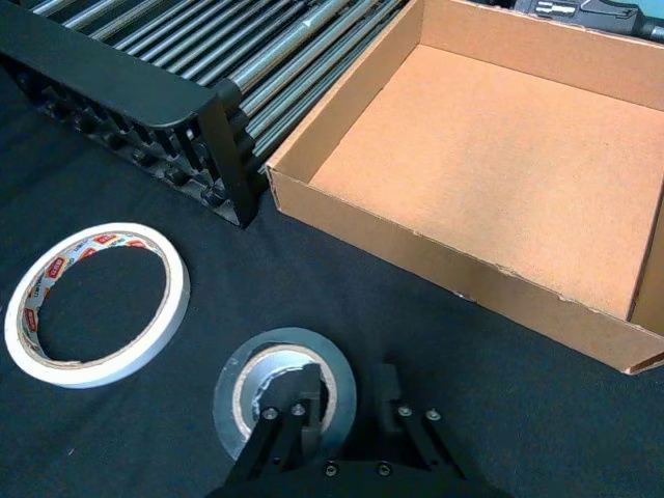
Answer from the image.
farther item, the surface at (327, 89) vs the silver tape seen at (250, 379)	The surface at (327, 89)
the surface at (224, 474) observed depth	17.2 cm
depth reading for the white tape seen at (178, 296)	20.9 cm
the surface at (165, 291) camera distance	22.1 cm
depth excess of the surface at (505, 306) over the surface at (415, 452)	5.2 cm
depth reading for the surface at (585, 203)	23.6 cm
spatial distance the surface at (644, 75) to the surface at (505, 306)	20.0 cm
